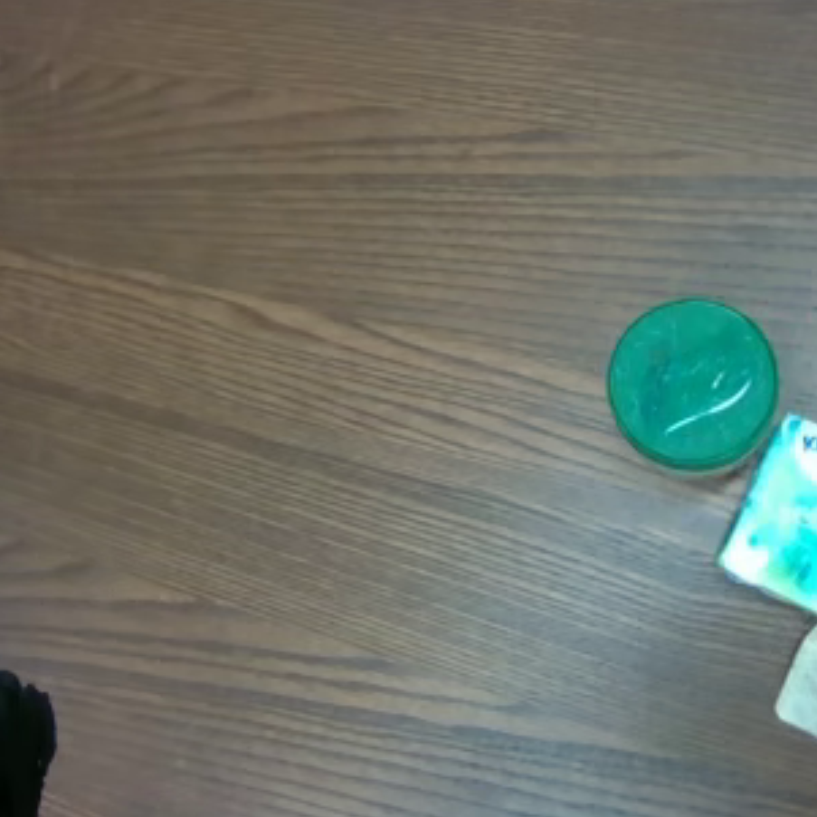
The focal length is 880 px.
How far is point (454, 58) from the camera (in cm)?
48.3
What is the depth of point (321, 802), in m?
0.432
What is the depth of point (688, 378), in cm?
34.2
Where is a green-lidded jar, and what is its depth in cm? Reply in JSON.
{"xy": [690, 378], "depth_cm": 34.1}
